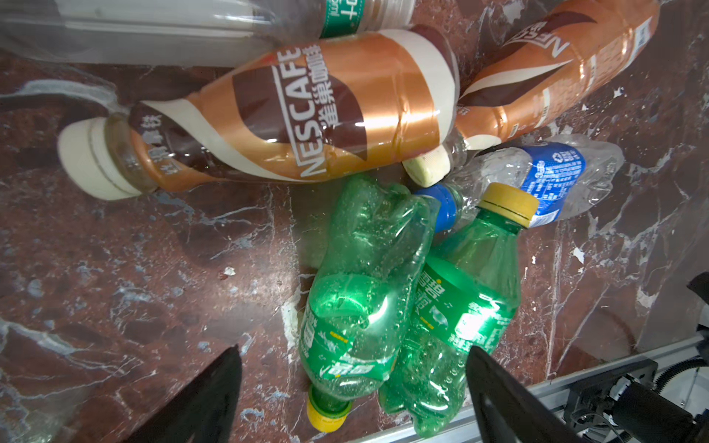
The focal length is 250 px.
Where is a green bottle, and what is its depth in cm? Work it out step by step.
Pixel: (360, 300)
Opposite edges: (309, 293), (409, 321)
Size in the image = sqrt((409 - 309)^2 + (321 - 293)^2) = 104 px
Real size ≈ 5.6 cm
Distance from the camera = focal length * real size / size in the image = 250 * 5.6 / 104 = 13.5 cm
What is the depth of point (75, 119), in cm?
11.7
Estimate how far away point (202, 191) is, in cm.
14.0
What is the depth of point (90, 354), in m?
0.137
